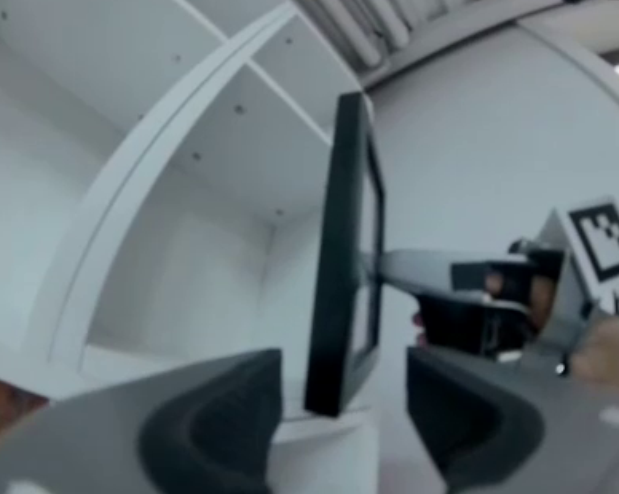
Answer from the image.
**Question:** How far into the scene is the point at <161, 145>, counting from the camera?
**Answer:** approximately 15.3 centimetres

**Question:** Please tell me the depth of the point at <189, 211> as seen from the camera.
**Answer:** approximately 40.2 centimetres

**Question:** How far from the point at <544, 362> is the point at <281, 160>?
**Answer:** approximately 38.8 centimetres

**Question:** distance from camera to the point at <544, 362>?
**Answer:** approximately 9.6 centimetres

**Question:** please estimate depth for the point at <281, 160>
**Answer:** approximately 36.7 centimetres

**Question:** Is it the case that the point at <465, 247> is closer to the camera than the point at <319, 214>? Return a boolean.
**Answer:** false

